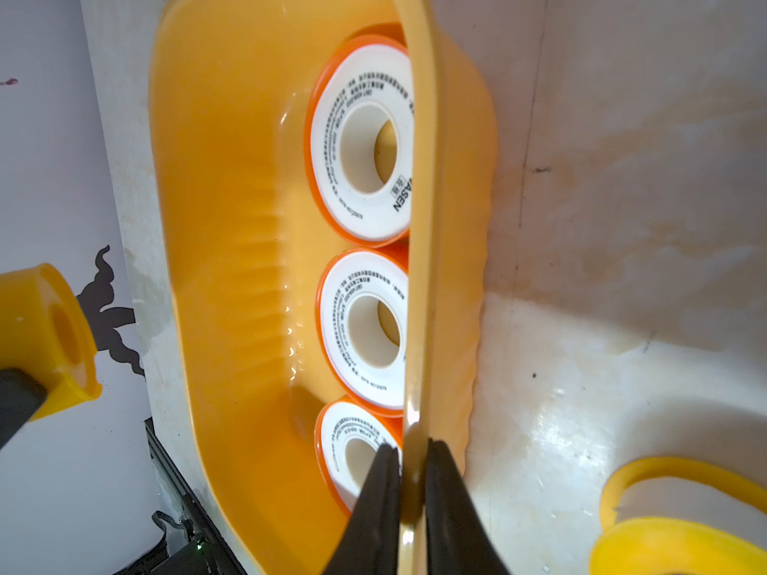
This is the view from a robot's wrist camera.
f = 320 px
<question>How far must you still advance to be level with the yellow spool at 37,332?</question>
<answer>Approx. 0.032 m</answer>
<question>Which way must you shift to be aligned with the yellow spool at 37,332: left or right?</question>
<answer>Left</answer>
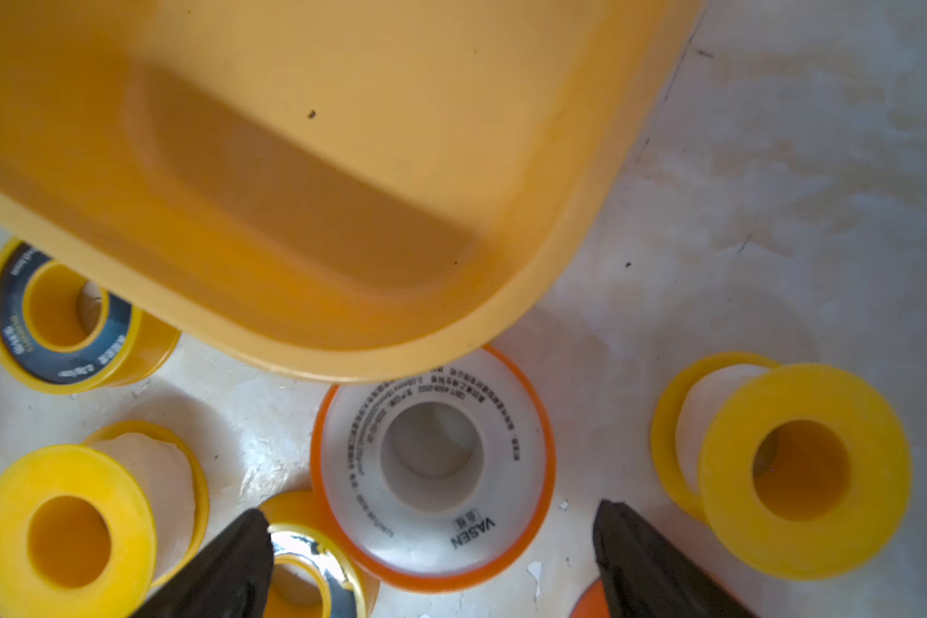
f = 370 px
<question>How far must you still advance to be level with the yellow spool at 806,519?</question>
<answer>Approx. 0.009 m</answer>
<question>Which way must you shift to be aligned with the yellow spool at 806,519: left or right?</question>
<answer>Right</answer>
